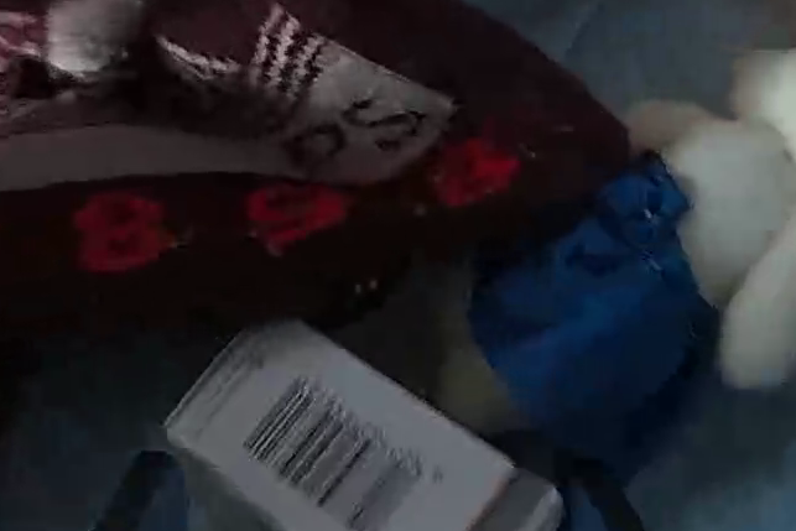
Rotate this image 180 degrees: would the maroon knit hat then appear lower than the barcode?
yes
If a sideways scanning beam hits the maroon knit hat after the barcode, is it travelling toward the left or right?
left
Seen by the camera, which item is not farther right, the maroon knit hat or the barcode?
the maroon knit hat
